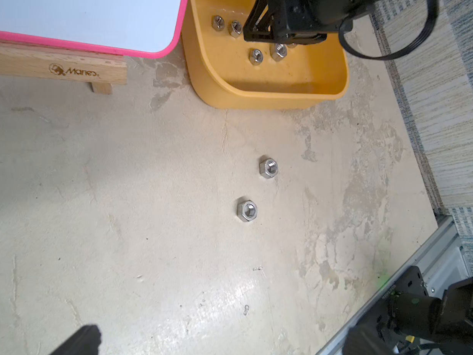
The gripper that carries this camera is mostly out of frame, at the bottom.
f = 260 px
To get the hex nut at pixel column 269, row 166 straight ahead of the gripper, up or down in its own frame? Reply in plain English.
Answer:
In the tool frame, the vertical direction toward the hex nut at pixel column 269, row 166 is down.
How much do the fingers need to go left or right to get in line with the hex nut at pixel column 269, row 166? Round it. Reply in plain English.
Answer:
The TCP must translate sideways to align with the hex nut at pixel column 269, row 166, by 6 cm right.
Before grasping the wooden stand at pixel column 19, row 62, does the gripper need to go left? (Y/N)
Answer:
Y.
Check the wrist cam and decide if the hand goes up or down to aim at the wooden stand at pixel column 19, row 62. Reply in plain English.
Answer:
The gripper, to aim squarely at the wooden stand at pixel column 19, row 62, must move in the image up.
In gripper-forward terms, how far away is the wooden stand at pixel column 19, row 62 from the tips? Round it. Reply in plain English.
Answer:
In the gripper's forward direction, the gap from the tips to the wooden stand at pixel column 19, row 62 measures 15 cm.
